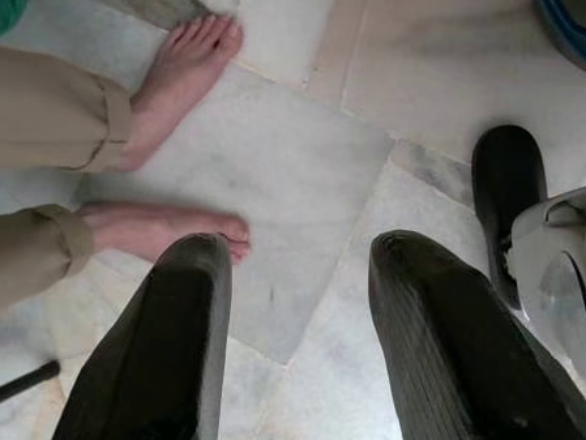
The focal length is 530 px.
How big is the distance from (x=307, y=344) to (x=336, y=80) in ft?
1.067

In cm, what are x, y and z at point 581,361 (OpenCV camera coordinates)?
(14.6, 7.2, 27.8)

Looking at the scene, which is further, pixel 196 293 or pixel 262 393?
pixel 262 393

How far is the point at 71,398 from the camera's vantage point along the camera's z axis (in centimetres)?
6.2

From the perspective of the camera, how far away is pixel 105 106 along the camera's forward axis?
51.9 cm

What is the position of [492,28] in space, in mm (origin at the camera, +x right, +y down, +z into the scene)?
(216, -208, 581)

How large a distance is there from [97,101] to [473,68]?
15.83 inches

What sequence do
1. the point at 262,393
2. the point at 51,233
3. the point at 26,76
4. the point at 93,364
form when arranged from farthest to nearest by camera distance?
the point at 262,393 → the point at 51,233 → the point at 26,76 → the point at 93,364

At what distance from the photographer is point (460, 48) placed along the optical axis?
59.1cm

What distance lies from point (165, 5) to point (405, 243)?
654 mm

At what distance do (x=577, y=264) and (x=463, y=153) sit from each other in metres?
0.351

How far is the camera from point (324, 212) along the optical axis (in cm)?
64.8

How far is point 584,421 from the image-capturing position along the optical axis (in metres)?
0.062

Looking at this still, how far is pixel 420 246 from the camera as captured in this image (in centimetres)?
8.8

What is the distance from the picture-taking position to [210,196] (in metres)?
0.678

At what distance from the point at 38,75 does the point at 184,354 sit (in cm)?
44.5

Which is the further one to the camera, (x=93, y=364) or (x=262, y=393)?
(x=262, y=393)

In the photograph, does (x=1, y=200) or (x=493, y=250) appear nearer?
(x=493, y=250)

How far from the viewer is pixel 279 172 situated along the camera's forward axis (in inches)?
25.73

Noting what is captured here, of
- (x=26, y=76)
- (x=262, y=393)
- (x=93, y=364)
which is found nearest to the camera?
(x=93, y=364)

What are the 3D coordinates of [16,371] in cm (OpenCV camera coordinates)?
(-43.2, 23.6, 80.2)

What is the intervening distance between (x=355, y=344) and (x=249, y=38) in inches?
15.54

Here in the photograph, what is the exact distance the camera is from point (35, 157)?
455 millimetres
